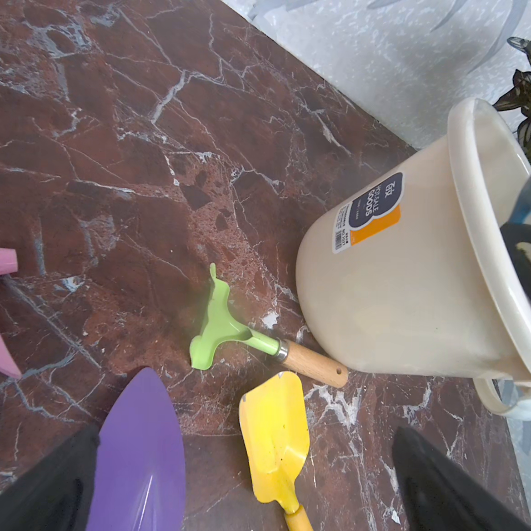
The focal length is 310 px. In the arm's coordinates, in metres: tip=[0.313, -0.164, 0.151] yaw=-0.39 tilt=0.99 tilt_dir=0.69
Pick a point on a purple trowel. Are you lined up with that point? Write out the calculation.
Purple trowel: at (140, 483)
Going straight down, the gripper lands at: (126, 420)
Gap right in the picture ≈ 0.010 m
Gap up in the picture ≈ -0.032 m
Picture right, in the arm's axes = (cos(yaw), sin(yaw)) = (cos(-0.39), sin(-0.39)) = (0.925, -0.380)
Picture up, in the arm's axes = (-sin(yaw), cos(yaw)) = (0.380, 0.925)
Move = gap right * picture right + gap up * picture up = 0.010 * (0.925, -0.380) + (-0.032) * (0.380, 0.925) = (-0.003, -0.033) m
Goal = tip + move = (0.313, -0.164) + (-0.003, -0.033) = (0.310, -0.197) m
Distance to move = sqrt((-0.003)^2 + (-0.033)^2) = 0.033 m
Lined up (within 0.02 m)? 0.033 >= 0.02, so no
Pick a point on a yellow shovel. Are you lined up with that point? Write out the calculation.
Yellow shovel: at (273, 421)
Going straight down, the gripper lands at: (126, 420)
Gap right in the picture ≈ 0.124 m
Gap up in the picture ≈ -0.006 m
Picture right, in the arm's axes = (cos(yaw), sin(yaw)) = (cos(-0.39), sin(-0.39)) = (0.925, -0.380)
Picture up, in the arm's axes = (-sin(yaw), cos(yaw)) = (0.380, 0.925)
Move = gap right * picture right + gap up * picture up = 0.124 * (0.925, -0.380) + (-0.006) * (0.380, 0.925) = (0.112, -0.053) m
Goal = tip + move = (0.313, -0.164) + (0.112, -0.053) = (0.425, -0.217) m
Distance to move = sqrt(0.112^2 + (-0.053)^2) = 0.124 m
Lined up (within 0.02 m)? 0.124 >= 0.02, so no
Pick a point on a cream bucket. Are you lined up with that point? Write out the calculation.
Cream bucket: at (413, 298)
Going straight down, the gripper lands at: (126, 420)
Gap right in the picture ≈ 0.153 m
Gap up in the picture ≈ 0.072 m
Picture right, in the arm's axes = (cos(yaw), sin(yaw)) = (cos(-0.39), sin(-0.39)) = (0.925, -0.380)
Picture up, in the arm's axes = (-sin(yaw), cos(yaw)) = (0.380, 0.925)
Move = gap right * picture right + gap up * picture up = 0.153 * (0.925, -0.380) + 0.072 * (0.380, 0.925) = (0.169, 0.008) m
Goal = tip + move = (0.313, -0.164) + (0.169, 0.008) = (0.482, -0.156) m
Distance to move = sqrt(0.169^2 + 0.008^2) = 0.169 m
Lined up (within 0.02 m)? 0.169 >= 0.02, so no
